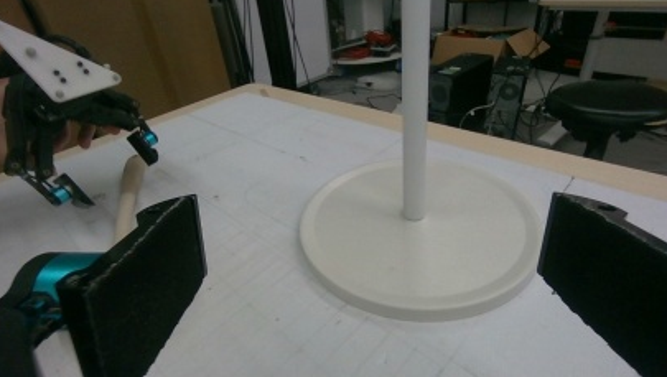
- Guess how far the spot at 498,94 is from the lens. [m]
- ~1.737 meters
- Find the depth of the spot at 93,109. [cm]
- ~35.7 centimeters
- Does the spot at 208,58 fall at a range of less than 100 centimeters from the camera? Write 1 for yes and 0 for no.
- 0
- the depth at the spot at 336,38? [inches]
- ~122.9 inches
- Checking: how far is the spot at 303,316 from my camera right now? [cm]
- ~25.7 centimeters
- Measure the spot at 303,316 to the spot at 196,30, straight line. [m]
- ~2.096 meters
